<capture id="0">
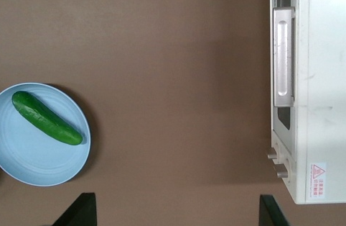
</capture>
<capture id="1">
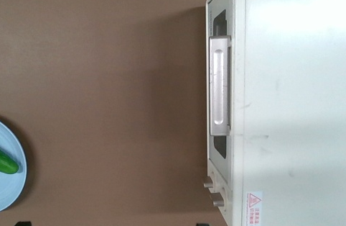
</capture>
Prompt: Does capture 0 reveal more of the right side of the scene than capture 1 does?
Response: no

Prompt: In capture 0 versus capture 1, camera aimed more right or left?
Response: left

